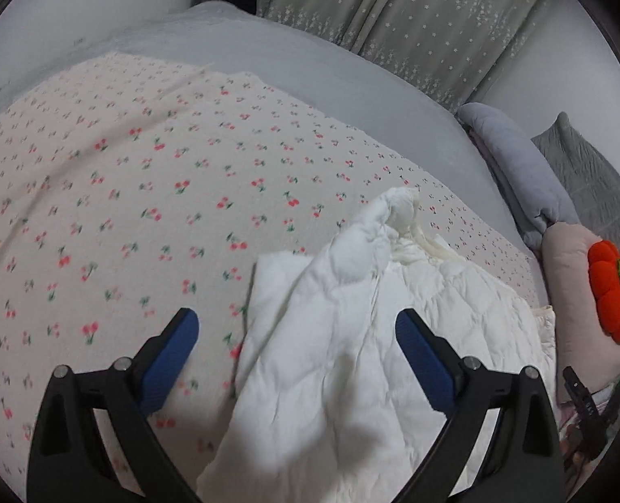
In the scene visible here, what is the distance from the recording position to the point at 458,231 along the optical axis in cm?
35.6

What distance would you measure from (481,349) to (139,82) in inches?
21.32

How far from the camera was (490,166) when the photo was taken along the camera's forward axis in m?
0.76

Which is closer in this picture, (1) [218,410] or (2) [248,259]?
(1) [218,410]

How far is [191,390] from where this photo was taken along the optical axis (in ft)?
0.43

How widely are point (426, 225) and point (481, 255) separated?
0.487 feet

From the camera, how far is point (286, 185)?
0.25 metres

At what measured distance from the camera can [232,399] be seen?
139 millimetres

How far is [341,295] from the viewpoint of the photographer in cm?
16.7

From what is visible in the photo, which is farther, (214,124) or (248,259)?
(214,124)

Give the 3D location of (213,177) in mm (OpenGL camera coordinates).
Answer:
(-91, 70, -217)

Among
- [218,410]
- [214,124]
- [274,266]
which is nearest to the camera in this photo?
[218,410]

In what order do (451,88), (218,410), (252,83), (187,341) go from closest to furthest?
(187,341), (218,410), (252,83), (451,88)

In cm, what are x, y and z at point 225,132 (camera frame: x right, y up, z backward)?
(-9.6, 13.7, -25.4)

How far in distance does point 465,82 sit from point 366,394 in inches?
91.76

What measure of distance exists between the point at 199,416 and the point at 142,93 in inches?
14.98

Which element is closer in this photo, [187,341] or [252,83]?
[187,341]

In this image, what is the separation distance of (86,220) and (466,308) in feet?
1.13

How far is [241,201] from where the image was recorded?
21.7 centimetres

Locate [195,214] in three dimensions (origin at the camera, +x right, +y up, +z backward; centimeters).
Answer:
(-9.5, 3.1, -19.2)

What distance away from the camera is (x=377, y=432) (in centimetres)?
11.9

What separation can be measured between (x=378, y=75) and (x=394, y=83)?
8.4 centimetres

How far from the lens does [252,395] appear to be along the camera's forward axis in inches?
4.68
